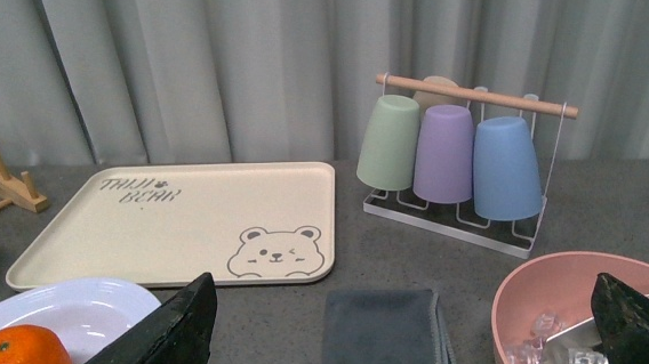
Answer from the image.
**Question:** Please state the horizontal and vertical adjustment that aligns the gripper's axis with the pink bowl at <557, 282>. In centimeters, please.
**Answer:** 17.7 right; 22.3 down

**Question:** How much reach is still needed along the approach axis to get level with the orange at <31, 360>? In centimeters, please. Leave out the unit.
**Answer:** 16.6

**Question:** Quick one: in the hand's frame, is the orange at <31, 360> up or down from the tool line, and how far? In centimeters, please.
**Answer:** 23.6 down

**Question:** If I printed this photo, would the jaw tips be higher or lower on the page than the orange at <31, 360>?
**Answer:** higher

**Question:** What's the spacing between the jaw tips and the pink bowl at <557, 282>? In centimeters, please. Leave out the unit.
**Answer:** 37.5

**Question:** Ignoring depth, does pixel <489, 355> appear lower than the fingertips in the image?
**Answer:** yes

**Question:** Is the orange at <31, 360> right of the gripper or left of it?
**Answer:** left

